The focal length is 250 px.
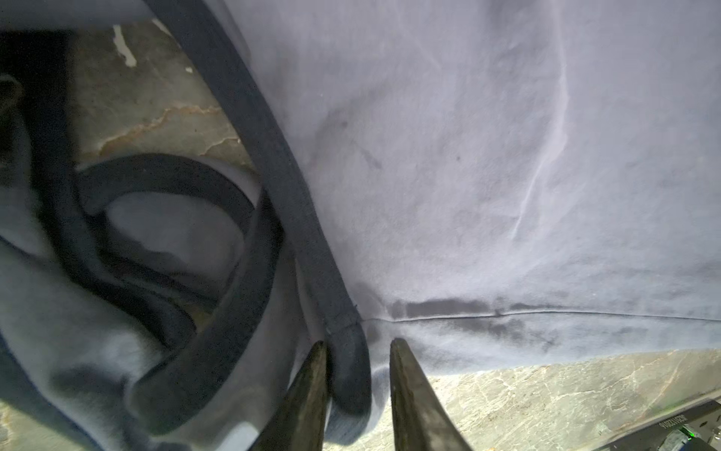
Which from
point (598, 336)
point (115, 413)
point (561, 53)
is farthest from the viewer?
point (598, 336)

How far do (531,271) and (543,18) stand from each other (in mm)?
110

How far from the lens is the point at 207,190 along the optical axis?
4.01 inches

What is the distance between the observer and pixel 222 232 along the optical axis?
10.8cm

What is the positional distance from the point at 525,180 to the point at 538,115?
2.6 cm

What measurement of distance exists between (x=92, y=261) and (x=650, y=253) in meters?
0.280

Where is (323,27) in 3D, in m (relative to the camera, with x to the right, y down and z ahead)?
(-0.013, -0.066, 0.093)

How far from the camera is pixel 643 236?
5.80 inches

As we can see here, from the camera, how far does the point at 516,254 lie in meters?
0.130

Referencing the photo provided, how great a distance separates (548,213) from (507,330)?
2.63 inches

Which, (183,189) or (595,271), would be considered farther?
(595,271)

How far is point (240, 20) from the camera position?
0.318 feet

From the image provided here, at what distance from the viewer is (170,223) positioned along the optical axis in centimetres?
10.4

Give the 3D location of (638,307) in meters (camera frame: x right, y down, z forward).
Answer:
(0.189, 0.057, 0.170)

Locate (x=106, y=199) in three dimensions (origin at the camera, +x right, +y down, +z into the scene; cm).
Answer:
(-9.9, -0.7, 9.8)

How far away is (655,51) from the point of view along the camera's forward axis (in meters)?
0.118

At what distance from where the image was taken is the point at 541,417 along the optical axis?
0.234m

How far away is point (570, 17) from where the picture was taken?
0.106 m

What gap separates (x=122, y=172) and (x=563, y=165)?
194 millimetres

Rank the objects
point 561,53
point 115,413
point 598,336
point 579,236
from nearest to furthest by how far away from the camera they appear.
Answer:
point 115,413 < point 561,53 < point 579,236 < point 598,336

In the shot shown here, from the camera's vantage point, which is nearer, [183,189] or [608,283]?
[183,189]

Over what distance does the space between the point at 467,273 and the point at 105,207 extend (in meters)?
0.159

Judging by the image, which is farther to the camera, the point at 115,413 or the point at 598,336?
the point at 598,336
